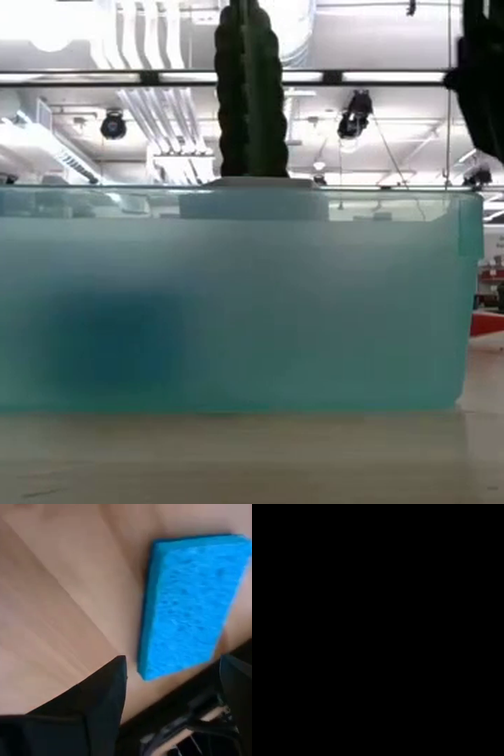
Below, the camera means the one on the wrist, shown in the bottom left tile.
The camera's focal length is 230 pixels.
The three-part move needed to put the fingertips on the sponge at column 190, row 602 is 10mm right, 21mm up and 41mm forward.
